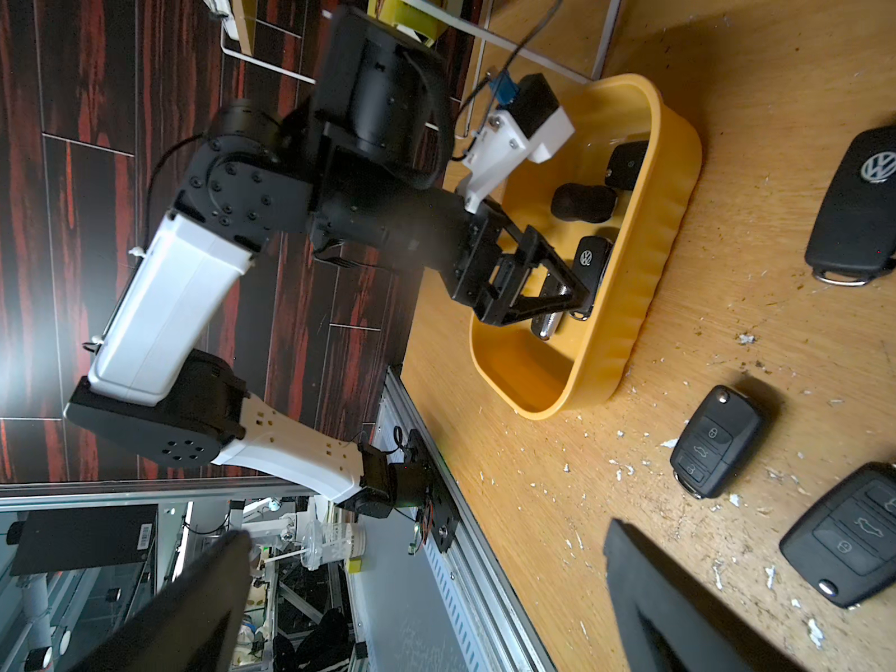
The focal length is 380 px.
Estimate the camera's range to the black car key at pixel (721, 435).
~221 millimetres.
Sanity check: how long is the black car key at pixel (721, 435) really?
~64 millimetres.
